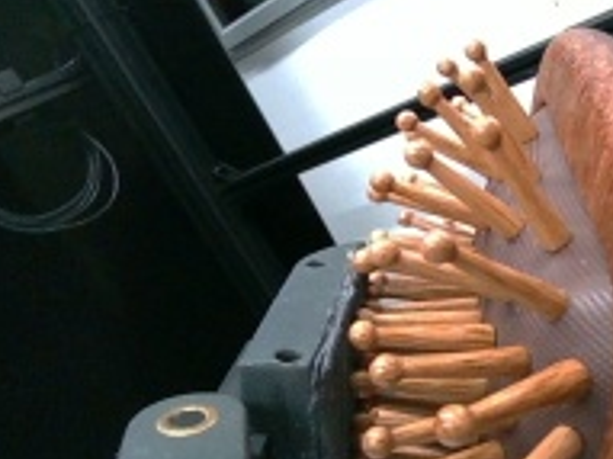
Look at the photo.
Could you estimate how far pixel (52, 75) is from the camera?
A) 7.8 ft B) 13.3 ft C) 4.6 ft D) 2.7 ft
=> C
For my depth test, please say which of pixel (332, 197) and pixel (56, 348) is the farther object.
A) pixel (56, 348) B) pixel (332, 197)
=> B
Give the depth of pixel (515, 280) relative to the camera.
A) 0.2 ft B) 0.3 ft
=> B
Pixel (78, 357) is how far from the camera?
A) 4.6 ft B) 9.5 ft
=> A
